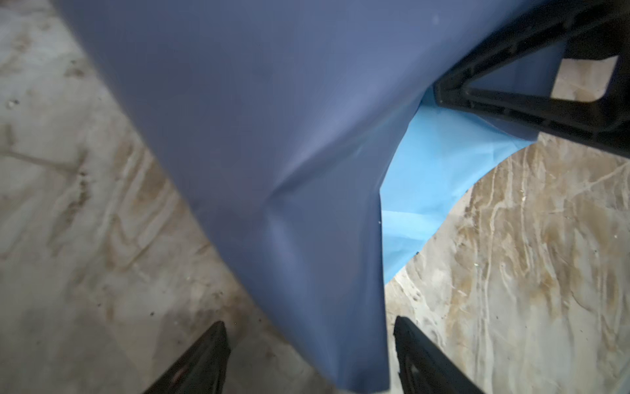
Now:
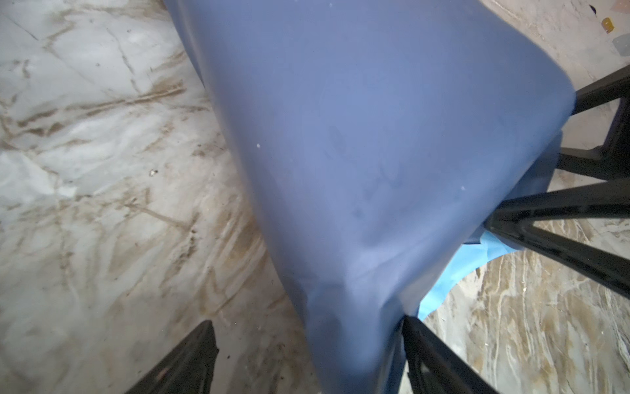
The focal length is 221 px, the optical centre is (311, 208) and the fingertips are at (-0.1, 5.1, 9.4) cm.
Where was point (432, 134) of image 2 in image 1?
out of view
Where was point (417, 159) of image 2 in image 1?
out of view
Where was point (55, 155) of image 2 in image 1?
out of view
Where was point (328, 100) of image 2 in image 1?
out of view
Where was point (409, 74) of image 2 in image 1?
out of view
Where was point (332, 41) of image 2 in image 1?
out of view
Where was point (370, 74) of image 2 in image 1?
out of view
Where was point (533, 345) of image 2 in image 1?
[532, 259]
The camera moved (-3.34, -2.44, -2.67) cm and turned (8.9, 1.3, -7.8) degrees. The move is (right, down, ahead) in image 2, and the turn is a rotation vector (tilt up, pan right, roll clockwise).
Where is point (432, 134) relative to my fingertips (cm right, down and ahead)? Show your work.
Match in image 1: out of view, so can't triangulate
Depth ≈ 7.9 cm
Right of the camera ≈ 4.4 cm
Down from the camera ≈ -2.5 cm
From the fingertips = (right, down, depth) - fingertips = (4.4, -2.5, 7.9) - (-0.1, 5.1, 9.4) = (4.5, -7.6, -1.5) cm
Would closing now pinch that exact spot? no
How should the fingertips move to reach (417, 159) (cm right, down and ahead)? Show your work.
Match in image 1: out of view, so can't triangulate
Depth ≈ 7.5 cm
Right of the camera = (x - centre x) × depth / focal length = (417 - 311) × 7.5 / 221 = 3.6 cm
Down from the camera = (y - centre y) × depth / focal length = (159 - 208) × 7.5 / 221 = -1.7 cm
From the fingertips = (right, down, depth) - fingertips = (3.6, -1.7, 7.5) - (-0.1, 5.1, 9.4) = (3.7, -6.8, -1.9) cm
Would closing now pinch that exact spot? no
